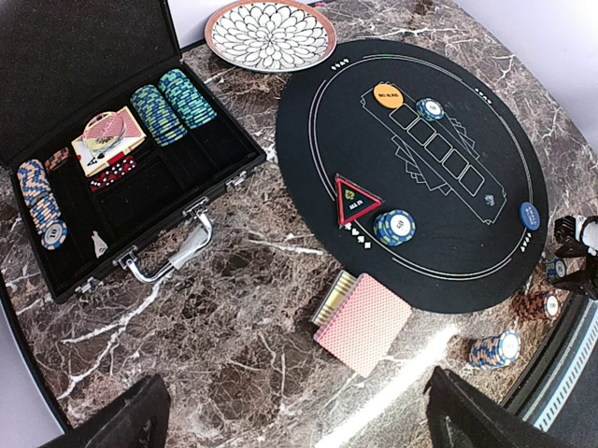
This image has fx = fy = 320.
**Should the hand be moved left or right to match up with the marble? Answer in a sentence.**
For alignment with the marble, the direction of travel is left.

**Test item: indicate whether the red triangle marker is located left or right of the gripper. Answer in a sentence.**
Relative to the end effector, the red triangle marker falls on the right.

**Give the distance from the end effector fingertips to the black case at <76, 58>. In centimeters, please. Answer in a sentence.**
Distance from the claw tips to the black case is estimated at 42.5 cm.

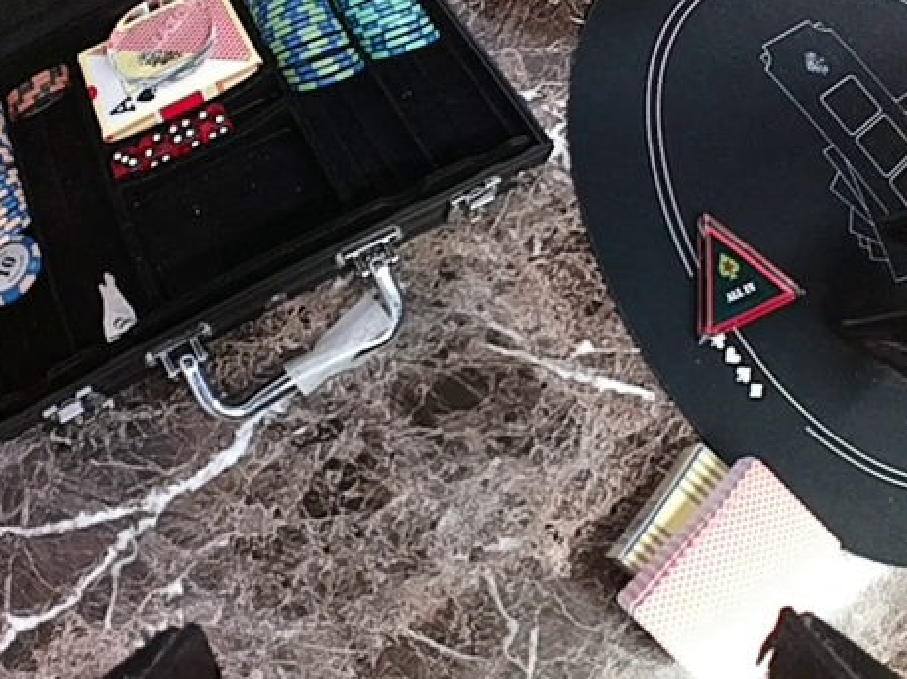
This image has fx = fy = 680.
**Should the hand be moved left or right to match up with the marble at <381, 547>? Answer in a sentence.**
For alignment with the marble at <381, 547>, the direction of travel is left.

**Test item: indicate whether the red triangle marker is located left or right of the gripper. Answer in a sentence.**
Relative to the end effector, the red triangle marker falls on the right.

